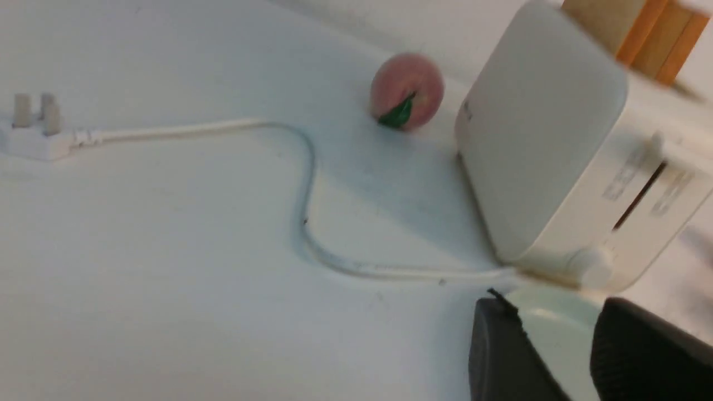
Q1. the depth at the bread machine at (545, 145) in metres?
A1. 0.386

Q2. Say the depth of the plug at (30, 133). Answer in metres.
A2. 0.303

Q3. Which of the surface at (83, 105) or the surface at (89, 370) is the shorter distance from the camera?
A3. surface at (89, 370)

Q4. What's the z-distance of the surface at (404, 348) from the camera in metres?
A4. 0.314

Q5. From this vantage point, how far off is the surface at (411, 21) in metres?
A5. 0.708

Q6. Which lies at a shorter distance from the camera: the surface at (71, 299) or the surface at (665, 44)?
A6. surface at (71, 299)

Q7. Judge whether the surface at (569, 304) lies more than 0.48 m away from the camera.
A7. No

Q8. The bread machine at (545, 145) and the plug at (30, 133): distance in metres?
A8. 0.350

